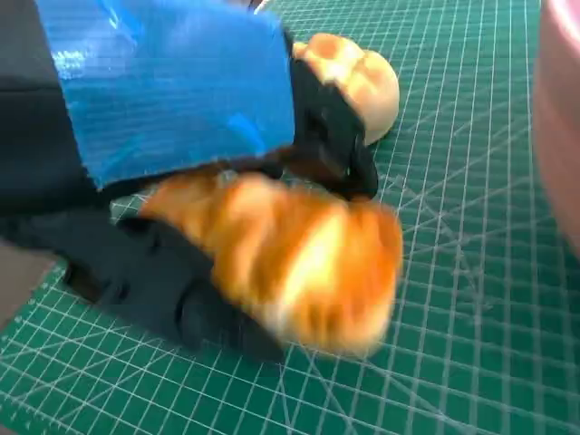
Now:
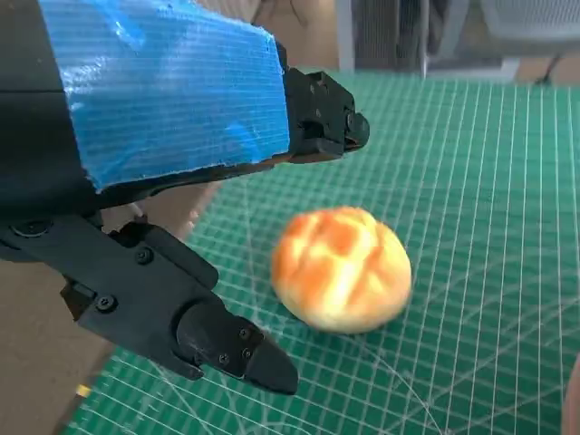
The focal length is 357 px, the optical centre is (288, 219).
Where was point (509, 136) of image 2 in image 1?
[495, 0]
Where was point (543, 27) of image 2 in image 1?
out of view
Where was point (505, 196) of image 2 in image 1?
[492, 42]
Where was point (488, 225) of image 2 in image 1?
[475, 64]
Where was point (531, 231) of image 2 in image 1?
[519, 63]
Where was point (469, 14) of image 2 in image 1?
out of view
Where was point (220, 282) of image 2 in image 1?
hidden
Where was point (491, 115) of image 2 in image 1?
out of view
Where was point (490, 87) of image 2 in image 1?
out of view
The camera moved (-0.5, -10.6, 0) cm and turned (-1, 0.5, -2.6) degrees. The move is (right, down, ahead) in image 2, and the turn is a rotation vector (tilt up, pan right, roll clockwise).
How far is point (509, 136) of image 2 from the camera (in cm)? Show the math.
In image 1: (495, 0)
Lens distortion: small
Without the rotation = (495, 0) rotated by (1, -0.5, 2.6) degrees = (503, 2)
Parallax in y = 2 − 136 = -134 px
Pixels from centre = 2 − 219 = -217 px
Depth = (focal length × move down − pixels from centre × move ahead) ÷ parallax = (357 × (-10.6) − (-217) × 0) ÷ (-134) = (-3784.2 − 0) ÷ (-134) = -3784.2 ÷ (-134) = 28.2 cm
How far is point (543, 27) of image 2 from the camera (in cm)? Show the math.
In image 1: out of view, so can't triangulate
Depth by eye ≈ 71.4 cm
